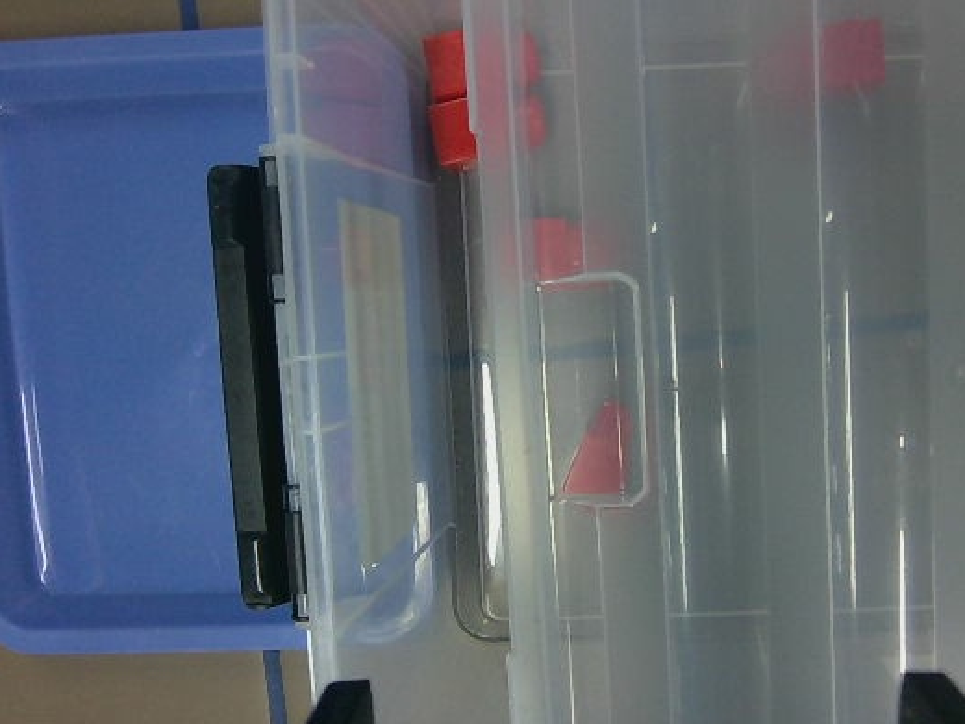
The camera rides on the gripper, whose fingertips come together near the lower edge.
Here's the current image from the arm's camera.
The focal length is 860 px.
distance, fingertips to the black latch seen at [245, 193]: 0.247 meters
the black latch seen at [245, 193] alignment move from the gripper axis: 0.134 meters left, then 0.111 meters up
